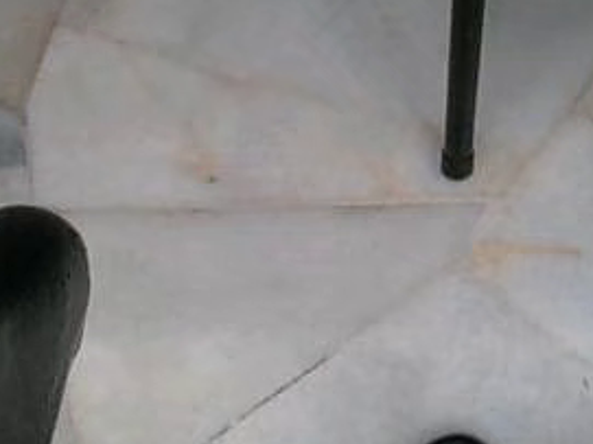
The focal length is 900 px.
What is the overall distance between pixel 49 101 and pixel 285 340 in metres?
0.270

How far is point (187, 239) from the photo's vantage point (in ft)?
2.223

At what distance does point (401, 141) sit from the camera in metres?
0.668

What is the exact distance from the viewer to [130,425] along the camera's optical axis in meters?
0.659

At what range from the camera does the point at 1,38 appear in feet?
2.369

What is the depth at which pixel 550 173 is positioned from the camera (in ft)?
2.137

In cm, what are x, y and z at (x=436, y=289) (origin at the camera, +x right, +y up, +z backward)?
(10.3, -5.0, -64.9)

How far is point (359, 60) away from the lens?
681 mm

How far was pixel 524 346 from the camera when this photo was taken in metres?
0.636

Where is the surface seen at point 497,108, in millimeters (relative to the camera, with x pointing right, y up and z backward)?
(152, 85, -662)

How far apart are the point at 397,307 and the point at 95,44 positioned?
1.044 feet

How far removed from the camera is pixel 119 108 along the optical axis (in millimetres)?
701

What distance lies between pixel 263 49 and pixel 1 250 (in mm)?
622

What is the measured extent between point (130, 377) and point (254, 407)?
0.097 meters

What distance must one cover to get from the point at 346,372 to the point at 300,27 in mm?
269

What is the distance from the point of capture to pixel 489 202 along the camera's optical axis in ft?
2.144

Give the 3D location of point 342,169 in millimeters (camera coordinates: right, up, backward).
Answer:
(35, 39, -671)

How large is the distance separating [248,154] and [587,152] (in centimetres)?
25.4
